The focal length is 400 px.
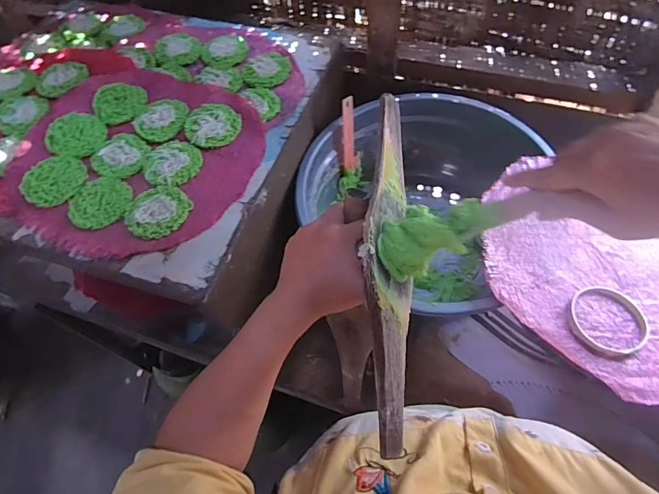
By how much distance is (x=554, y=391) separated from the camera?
0.615 metres

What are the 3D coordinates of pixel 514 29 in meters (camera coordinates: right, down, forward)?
(0.374, -0.439, 0.800)

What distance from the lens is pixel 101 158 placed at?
59.4cm

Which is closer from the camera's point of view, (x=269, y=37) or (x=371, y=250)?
(x=371, y=250)

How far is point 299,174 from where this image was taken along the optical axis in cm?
64.0

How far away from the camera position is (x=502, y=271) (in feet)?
1.700

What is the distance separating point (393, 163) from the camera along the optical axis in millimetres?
359

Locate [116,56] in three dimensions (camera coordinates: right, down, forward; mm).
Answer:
(-365, -328, 710)

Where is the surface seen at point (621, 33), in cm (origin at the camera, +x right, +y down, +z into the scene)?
(53.8, -39.3, 72.4)

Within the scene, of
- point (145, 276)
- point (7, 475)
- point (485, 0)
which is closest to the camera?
point (145, 276)

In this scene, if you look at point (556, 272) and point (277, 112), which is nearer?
point (556, 272)

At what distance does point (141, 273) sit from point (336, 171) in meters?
0.388

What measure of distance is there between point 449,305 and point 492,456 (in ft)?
0.756

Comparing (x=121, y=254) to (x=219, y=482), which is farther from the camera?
(x=121, y=254)

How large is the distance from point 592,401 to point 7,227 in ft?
2.858

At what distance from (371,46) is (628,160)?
0.640 metres

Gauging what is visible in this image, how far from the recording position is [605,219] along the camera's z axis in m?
0.254

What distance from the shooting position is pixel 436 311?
516 millimetres

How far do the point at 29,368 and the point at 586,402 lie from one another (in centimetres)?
161.0

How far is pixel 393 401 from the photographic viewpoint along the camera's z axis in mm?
283

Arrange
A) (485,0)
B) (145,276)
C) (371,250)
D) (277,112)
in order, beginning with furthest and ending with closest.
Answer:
1. (485,0)
2. (277,112)
3. (145,276)
4. (371,250)

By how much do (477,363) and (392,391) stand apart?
0.422m

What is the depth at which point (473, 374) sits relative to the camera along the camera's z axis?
2.100 ft
